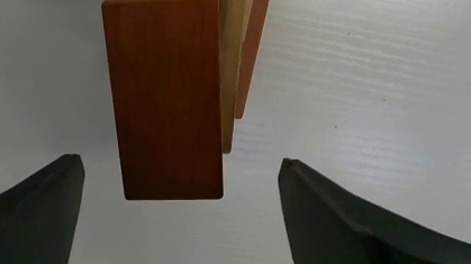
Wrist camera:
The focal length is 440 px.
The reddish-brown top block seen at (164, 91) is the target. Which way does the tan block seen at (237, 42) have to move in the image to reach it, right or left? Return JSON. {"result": "left"}
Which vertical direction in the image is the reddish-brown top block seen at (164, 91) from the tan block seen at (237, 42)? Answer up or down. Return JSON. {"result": "down"}
